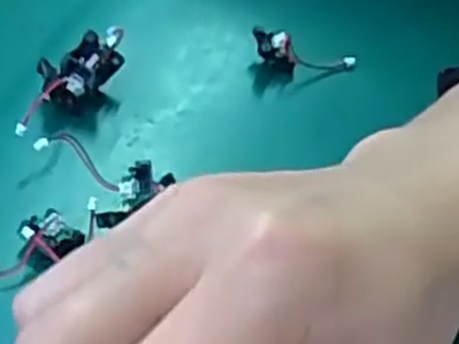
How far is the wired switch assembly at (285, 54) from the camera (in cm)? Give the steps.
Opposite edges: (252, 31), (354, 68)
Real size: about 5.5 cm
Apparent size = sqrt((354 - 252)^2 + (68 - 31)^2) = 109 px
Focal length: about 830 px
Depth = focal length * real size / apparent size = 830 * 5.5 / 109 = 41.9 cm
